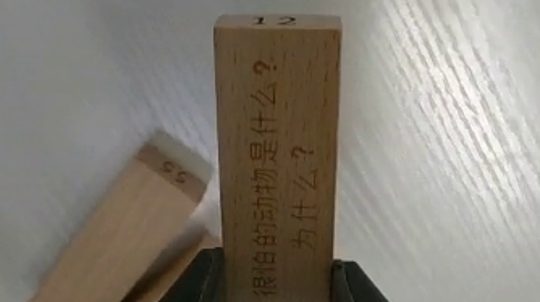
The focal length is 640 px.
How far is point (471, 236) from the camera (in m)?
0.210
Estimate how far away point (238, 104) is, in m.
0.125
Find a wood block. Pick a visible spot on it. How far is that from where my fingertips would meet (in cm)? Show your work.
Where the fingertips would meet: at (276, 271), depth ≈ 14.9 cm
Wood block: at (278, 62), depth ≈ 12.2 cm
Ahead = object depth − fingertip depth = 12.2 − 14.9 = -2.7 cm
Right of the fingertips ≈ 0.1 cm
Down from the fingertips ≈ -4.4 cm
Distance = √(ahead² + right² + down²) = √((-2.7)² + 0.1² + (-4.4)²) = 5.2 cm
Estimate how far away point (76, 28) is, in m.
0.191
